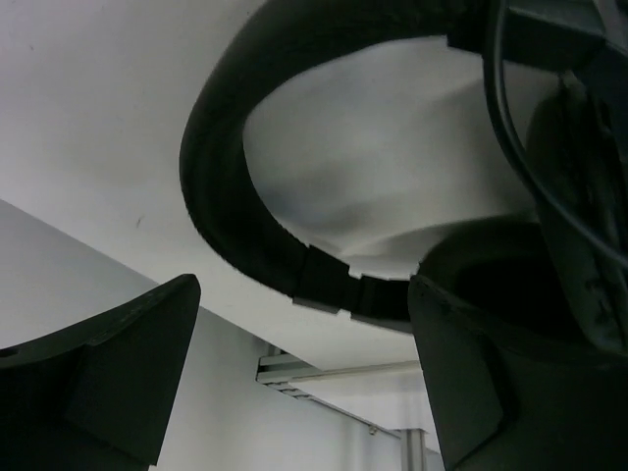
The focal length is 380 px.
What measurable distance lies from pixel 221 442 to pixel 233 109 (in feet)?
1.312

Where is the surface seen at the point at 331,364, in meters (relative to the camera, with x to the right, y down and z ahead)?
(0.015, 0.129, 0.398)

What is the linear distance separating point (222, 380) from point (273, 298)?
0.645ft

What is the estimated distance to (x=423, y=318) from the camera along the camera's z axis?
12.9cm

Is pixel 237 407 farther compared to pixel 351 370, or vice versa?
pixel 237 407

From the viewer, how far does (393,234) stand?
0.203 metres

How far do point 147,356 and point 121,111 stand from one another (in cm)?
10.0

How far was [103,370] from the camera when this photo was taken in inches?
3.32

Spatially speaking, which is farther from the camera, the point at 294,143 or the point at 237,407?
the point at 237,407

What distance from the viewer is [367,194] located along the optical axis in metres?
0.179

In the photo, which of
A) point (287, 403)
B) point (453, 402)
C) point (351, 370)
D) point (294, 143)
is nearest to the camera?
point (453, 402)

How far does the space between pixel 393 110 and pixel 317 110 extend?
1.10 inches

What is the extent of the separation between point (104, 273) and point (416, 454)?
1.864 feet

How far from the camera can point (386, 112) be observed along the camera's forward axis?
14.0cm

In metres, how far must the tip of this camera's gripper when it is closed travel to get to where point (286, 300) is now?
0.139

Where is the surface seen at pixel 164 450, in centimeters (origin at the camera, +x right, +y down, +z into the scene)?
(-14.1, 19.5, 35.2)

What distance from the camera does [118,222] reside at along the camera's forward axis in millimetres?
218

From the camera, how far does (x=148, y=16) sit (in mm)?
119

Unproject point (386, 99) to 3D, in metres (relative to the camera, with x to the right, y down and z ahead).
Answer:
(0.025, -0.050, 0.136)

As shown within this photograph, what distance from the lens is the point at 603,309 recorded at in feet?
0.403

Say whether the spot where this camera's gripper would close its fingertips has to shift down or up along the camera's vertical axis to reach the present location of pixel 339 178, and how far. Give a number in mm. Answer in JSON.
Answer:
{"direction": "up", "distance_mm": 44}

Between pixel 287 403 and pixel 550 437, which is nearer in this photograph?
pixel 550 437

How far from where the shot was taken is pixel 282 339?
1.152 feet

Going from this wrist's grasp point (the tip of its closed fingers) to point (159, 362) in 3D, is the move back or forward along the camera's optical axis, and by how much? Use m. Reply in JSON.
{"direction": "back", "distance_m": 0.035}

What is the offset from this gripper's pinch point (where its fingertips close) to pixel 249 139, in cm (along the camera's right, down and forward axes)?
(-2.2, -5.8, 0.8)

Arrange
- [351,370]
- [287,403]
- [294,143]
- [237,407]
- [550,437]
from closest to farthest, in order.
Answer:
[550,437] < [294,143] < [351,370] < [237,407] < [287,403]

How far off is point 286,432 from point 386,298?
14.85 inches
